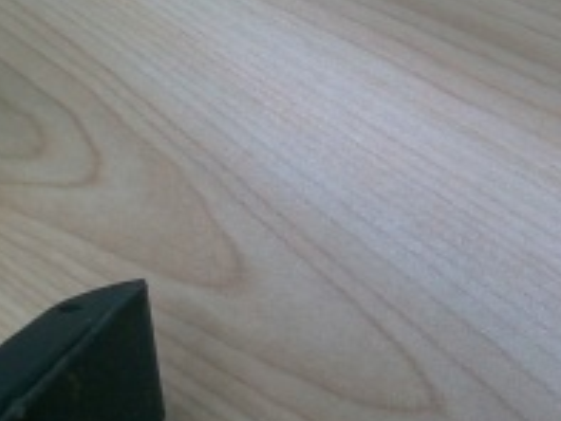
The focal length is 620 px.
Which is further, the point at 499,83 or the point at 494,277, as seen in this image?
the point at 499,83

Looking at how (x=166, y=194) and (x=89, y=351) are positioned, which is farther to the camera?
(x=166, y=194)

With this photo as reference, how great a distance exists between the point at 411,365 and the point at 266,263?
0.039m

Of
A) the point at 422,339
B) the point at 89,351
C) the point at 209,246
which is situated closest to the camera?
the point at 89,351

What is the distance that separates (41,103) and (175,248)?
5.9 cm

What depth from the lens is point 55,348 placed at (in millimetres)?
77

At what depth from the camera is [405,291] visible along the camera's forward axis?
5.10 inches

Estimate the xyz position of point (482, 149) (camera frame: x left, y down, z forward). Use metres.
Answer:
(-0.048, -0.015, 0.143)

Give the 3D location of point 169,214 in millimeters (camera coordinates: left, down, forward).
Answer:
(25, 1, 151)

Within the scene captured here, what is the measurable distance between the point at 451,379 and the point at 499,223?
0.038 m

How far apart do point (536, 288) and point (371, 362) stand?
1.52 inches

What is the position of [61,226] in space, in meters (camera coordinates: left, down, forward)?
(0.049, 0.004, 0.155)

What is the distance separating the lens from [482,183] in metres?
0.139

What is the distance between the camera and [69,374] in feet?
0.247

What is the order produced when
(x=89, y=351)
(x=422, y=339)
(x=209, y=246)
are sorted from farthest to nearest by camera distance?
(x=209, y=246), (x=422, y=339), (x=89, y=351)

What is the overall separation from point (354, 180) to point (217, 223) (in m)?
0.033

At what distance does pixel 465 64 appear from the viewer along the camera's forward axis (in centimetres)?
15.6

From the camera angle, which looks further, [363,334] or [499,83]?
[499,83]

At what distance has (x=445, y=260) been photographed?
0.131 m

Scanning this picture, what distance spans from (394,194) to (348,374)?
43mm

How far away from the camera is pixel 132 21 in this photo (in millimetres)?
182

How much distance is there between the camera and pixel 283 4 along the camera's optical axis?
176 millimetres

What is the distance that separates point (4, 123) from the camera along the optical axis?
17.4 centimetres
